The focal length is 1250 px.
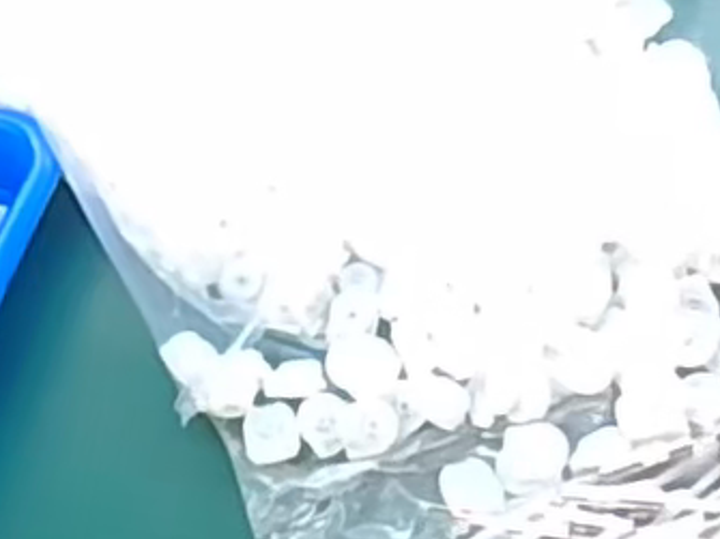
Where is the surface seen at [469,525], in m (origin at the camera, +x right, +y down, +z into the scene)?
(0.032, 0.073, 0.368)

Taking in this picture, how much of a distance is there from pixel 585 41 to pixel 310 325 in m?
0.165

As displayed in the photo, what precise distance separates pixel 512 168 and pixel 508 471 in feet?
0.406

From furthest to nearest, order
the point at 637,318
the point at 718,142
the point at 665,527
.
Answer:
the point at 718,142
the point at 637,318
the point at 665,527

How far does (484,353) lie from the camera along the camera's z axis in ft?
1.297

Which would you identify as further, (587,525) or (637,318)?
(637,318)

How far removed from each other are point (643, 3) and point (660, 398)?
18.1cm

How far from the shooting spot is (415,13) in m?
0.500

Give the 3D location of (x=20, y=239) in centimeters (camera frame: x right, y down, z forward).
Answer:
(-11.6, -1.1, 43.1)

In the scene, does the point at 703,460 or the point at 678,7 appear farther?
the point at 678,7

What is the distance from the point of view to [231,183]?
45.0 cm

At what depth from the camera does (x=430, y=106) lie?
1.572 ft

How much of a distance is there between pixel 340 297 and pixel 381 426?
5.1 cm

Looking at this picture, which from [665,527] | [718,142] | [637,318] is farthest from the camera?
[718,142]

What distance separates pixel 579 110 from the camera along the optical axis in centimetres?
47.0

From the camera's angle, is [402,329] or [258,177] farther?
[258,177]

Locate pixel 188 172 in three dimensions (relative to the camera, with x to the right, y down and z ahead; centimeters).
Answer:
(-6.2, -3.5, 45.2)

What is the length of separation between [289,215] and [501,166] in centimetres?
8.1

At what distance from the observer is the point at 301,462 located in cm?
39.2

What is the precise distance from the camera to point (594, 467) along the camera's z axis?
37.6cm

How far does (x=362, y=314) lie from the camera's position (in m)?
0.420

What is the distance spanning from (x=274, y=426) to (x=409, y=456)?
0.143 ft

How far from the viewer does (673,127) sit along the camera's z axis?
0.454 m
